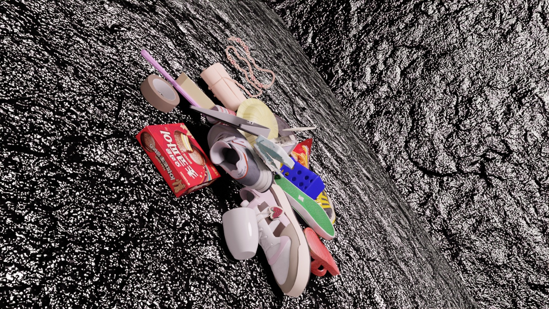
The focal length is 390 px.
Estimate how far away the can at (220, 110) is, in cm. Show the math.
Opposite edges: (213, 105), (235, 115)
Physical size parallel to the image plane ≈ 6.9 cm
Size in pixels = √((235 − 213)² + (115 − 105)²) = 24 px
Distance = focal length × physical size / size in pixels = 390 × 6.9 / 24 = 112.1 cm
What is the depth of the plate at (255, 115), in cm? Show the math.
Opposite edges: (256, 98), (269, 139)
Physical size parallel to the image plane ≈ 12.8 cm
Size in pixels = √((269 − 256)² + (139 − 98)²) = 43 px
Distance = focal length × physical size / size in pixels = 390 × 12.8 / 43 = 116.1 cm
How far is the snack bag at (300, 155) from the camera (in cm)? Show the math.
Opposite edges: (307, 138), (307, 168)
Physical size parallel to the image plane ≈ 10.1 cm
Size in pixels = 168 − 138 = 30 px
Distance = focal length × physical size / size in pixels = 390 × 10.1 / 30 = 131.3 cm
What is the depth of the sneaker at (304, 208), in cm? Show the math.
Opposite edges: (276, 175), (332, 238)
Physical size parallel to the image plane ≈ 23.0 cm
Size in pixels = √((332 − 276)² + (238 − 175)²) = 84 px
Distance = focal length × physical size / size in pixels = 390 × 23.0 / 84 = 106.8 cm
